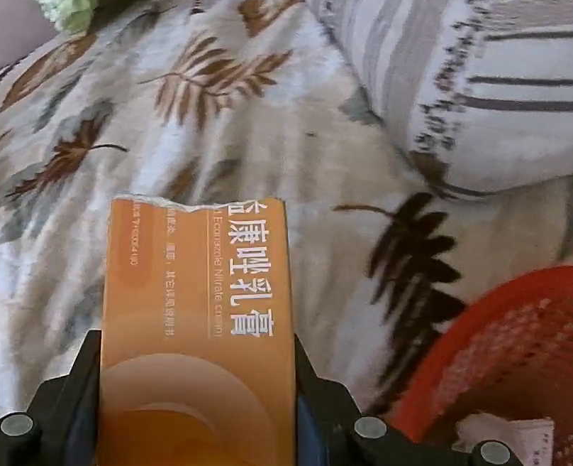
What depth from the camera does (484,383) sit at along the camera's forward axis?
213 mm

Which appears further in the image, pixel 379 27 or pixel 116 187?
pixel 116 187

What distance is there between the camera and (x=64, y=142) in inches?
14.65

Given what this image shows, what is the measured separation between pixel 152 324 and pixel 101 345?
0.043 feet

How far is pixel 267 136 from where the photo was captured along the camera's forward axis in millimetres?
322

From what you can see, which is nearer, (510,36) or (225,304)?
(225,304)

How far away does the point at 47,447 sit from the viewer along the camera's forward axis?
0.066 m

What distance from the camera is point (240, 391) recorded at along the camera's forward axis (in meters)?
0.091

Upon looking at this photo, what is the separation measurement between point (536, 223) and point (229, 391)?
0.243m

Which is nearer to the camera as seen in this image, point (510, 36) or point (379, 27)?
point (510, 36)

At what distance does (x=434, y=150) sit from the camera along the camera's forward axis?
233 mm

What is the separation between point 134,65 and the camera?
1.467 feet

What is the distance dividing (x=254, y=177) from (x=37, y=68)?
1.472 feet

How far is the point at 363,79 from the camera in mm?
310

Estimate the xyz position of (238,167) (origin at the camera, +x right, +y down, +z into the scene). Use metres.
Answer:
(-0.033, -0.046, 0.306)

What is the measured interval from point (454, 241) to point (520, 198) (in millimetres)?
59

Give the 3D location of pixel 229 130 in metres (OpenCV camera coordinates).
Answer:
(-0.043, -0.080, 0.331)

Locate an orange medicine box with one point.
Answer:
(197, 391)
